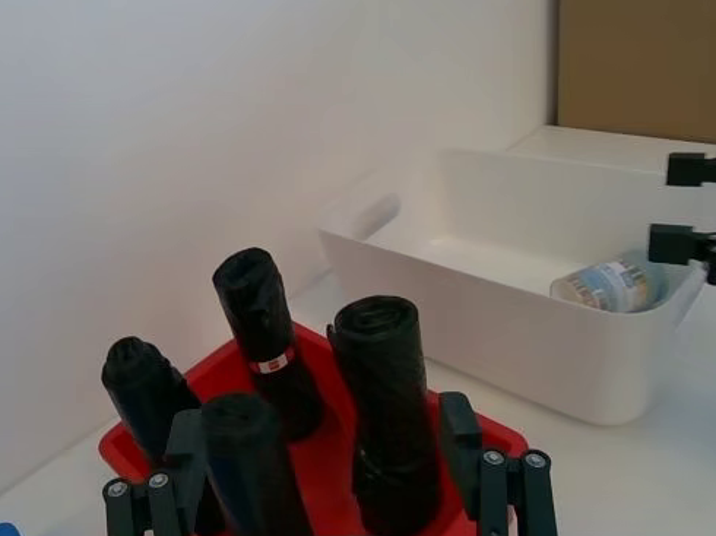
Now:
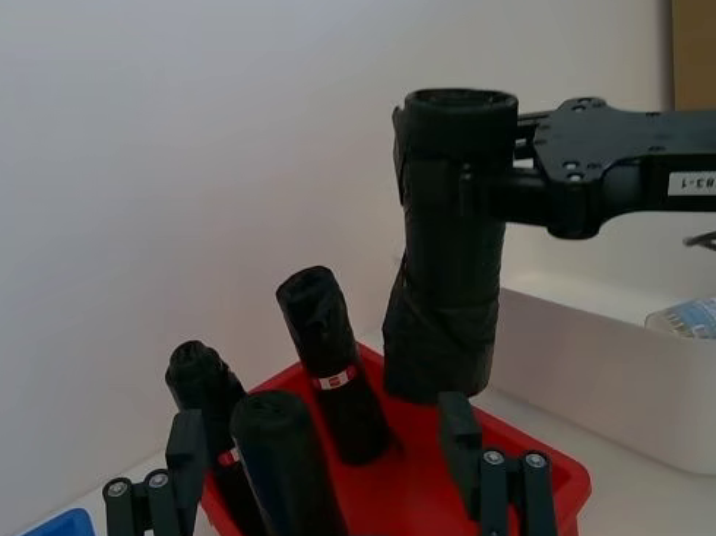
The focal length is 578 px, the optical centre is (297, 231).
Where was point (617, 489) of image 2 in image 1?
[535, 445]
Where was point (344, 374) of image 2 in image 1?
[283, 357]
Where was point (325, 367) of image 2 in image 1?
[266, 353]
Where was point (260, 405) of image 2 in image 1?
[224, 411]
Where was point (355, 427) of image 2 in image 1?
[293, 406]
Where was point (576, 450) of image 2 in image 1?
[496, 410]
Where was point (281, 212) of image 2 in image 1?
[200, 185]
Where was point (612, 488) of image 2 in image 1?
[531, 444]
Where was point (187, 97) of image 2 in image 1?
[97, 61]
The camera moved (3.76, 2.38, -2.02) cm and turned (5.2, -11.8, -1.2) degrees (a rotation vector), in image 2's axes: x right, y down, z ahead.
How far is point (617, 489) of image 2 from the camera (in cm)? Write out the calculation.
Same point in image 1: (535, 445)
Lens distortion: small
With the camera's turn undone = (535, 445) rotated by (-5.2, 11.8, 1.2) degrees = (698, 545)
Parallax in x = 698 - 617 = 81 px
Pixels from centre = 698 - 297 = 401 px
Depth = (focal length * move right - pixels from centre * move ahead) / parallax = (578 * 3.76 - 401 * (-2.02)) / 81 = (2173.28 - (-810.02)) / 81 = 2983.3 / 81 = 36.8 cm
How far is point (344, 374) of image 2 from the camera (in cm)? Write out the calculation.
Same point in image 1: (283, 357)
Lens distortion: small
With the camera's turn undone = (283, 357) rotated by (-5.2, 11.8, 1.2) degrees = (401, 417)
Parallax in x = 401 - 344 = 57 px
Pixels from centre = 401 - 297 = 104 px
Depth = (focal length * move right - pixels from centre * move ahead) / parallax = (578 * 3.76 - 104 * (-2.02)) / 57 = (2173.28 - (-210.08)) / 57 = 2383.36 / 57 = 41.8 cm
